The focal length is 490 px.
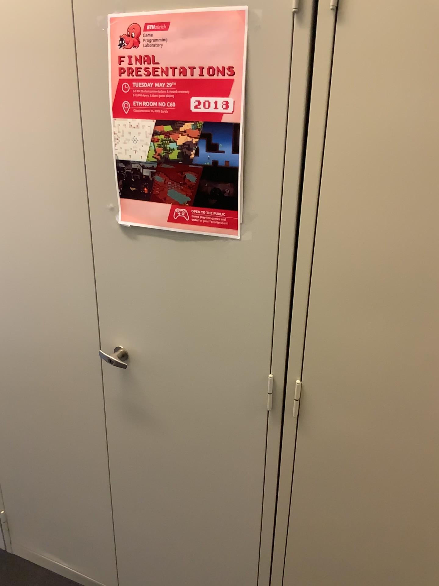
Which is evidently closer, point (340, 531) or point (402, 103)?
point (402, 103)

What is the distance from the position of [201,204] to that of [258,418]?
0.52m

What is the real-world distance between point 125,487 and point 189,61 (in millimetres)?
1145

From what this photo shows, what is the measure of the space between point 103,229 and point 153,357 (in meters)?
0.34

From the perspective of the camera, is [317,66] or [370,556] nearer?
[317,66]

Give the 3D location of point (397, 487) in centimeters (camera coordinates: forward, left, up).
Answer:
(105, -39, -43)

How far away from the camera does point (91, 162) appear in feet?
3.64

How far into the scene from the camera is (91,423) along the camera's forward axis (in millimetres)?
1396

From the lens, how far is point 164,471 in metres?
1.33

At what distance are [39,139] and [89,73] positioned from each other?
215mm

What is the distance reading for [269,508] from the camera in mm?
1214

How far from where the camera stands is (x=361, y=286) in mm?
943

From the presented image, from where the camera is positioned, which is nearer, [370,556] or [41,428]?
[370,556]

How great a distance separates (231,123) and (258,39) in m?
0.15

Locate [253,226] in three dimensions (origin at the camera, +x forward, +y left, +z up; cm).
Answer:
(100, -7, 12)

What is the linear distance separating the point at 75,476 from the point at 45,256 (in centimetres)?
71

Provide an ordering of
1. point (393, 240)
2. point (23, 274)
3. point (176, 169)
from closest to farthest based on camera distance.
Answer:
1. point (393, 240)
2. point (176, 169)
3. point (23, 274)

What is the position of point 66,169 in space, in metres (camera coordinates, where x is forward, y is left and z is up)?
(1.15, 0.36, 0.28)

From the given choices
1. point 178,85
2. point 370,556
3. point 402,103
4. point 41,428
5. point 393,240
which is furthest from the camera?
point 41,428

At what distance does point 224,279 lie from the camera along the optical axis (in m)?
1.07

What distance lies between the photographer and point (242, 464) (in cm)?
121

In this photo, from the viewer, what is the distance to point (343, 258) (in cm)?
94

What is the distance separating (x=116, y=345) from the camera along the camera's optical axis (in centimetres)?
125
